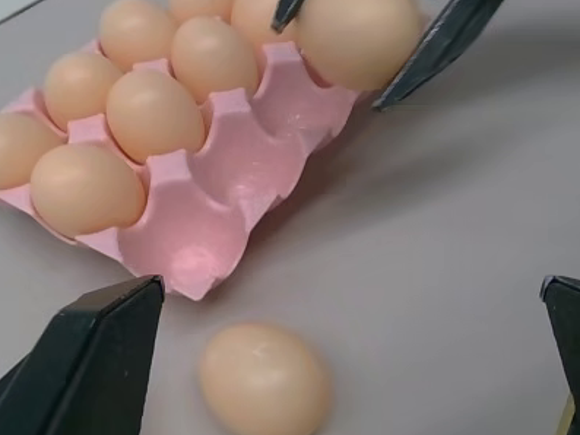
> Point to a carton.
x=197, y=226
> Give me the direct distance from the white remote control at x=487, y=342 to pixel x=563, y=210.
Not in view.
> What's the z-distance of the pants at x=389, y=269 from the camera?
Not in this picture.
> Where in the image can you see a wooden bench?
Wooden bench not visible.
